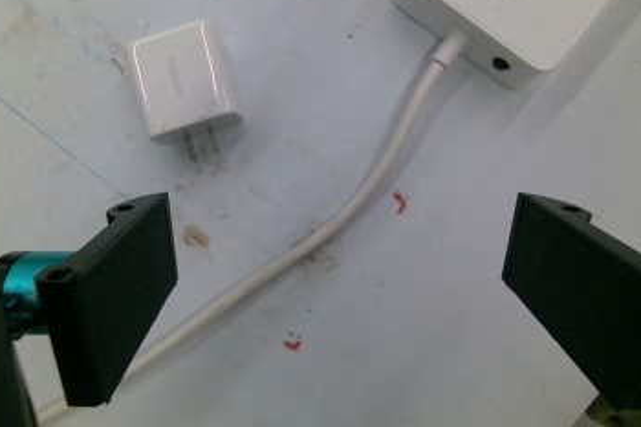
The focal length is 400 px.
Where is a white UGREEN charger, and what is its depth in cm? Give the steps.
Location: (185, 92)
Edge pixels: (165, 31), (199, 132)
Apparent size = sqrt((199 - 165)^2 + (132 - 31)^2) = 107 px
Real size ≈ 5.1 cm
Distance from the camera = focal length * real size / apparent size = 400 * 5.1 / 107 = 19.1 cm
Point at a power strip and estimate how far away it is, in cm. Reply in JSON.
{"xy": [522, 24], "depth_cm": 18.3}
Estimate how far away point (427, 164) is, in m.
0.213
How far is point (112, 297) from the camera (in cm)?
7.5
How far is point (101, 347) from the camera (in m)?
0.070
